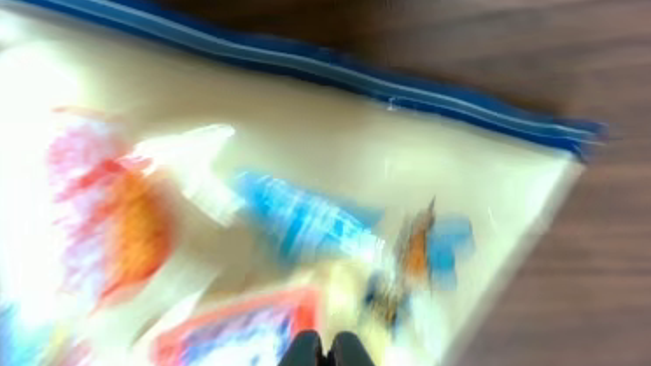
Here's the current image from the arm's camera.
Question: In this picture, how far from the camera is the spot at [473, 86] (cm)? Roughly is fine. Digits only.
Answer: 14

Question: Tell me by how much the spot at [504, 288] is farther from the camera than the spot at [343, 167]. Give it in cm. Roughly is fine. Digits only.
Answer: 2

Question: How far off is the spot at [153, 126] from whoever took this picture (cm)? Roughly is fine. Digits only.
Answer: 13

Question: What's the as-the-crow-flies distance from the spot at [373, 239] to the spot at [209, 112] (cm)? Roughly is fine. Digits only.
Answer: 5

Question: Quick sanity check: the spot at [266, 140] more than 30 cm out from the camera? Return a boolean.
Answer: false

